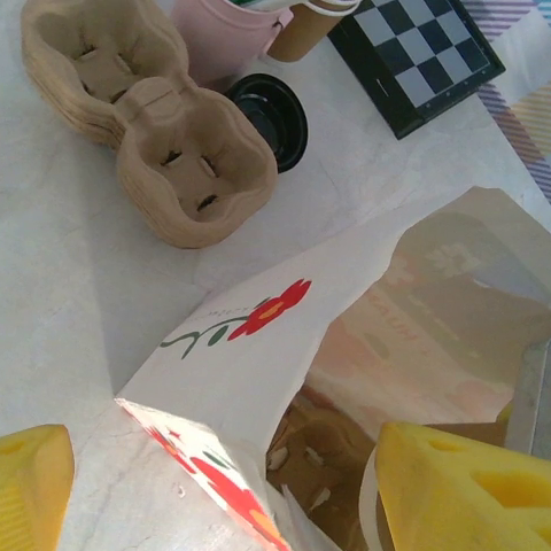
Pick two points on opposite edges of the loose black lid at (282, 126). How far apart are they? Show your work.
Actual size ~ 8.6 cm
Edge pixels: (247, 75), (302, 155)
Size in pixels = sqrt((302 - 247)**2 + (155 - 75)**2) = 97 px
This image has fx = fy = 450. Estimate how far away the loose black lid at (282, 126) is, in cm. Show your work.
Distance from the camera = focal length * actual size / size in pixels = 450 * 8.6 / 97 = 39.9 cm
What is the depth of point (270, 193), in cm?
34.4
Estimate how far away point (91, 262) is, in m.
0.364
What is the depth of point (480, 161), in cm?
56.4
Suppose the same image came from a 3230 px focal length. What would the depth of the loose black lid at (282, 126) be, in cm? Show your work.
Distance from the camera = focal length * actual size / size in pixels = 3230 * 8.6 / 97 = 286.4 cm
